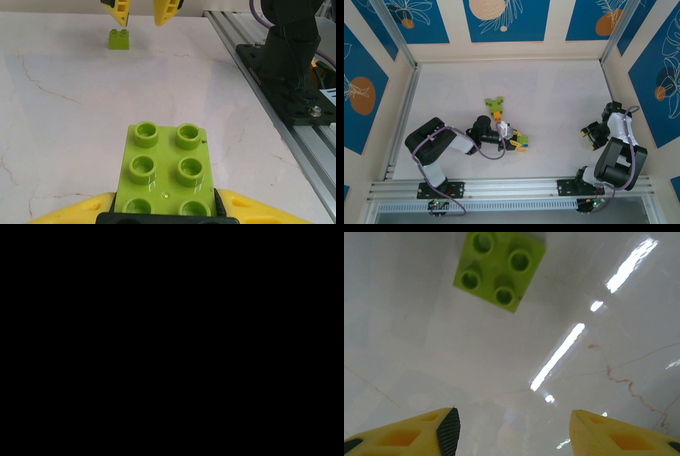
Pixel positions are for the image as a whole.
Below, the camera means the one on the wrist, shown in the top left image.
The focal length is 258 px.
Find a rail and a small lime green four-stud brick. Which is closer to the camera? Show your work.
Rail: pixel (315, 144), depth: about 26.1 cm
Small lime green four-stud brick: pixel (119, 39), depth: about 39.9 cm
Compare the depths: 26.1 < 39.9
Closer to the camera: rail
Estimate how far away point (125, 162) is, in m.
0.092
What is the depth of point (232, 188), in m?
0.212
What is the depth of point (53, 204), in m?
0.192
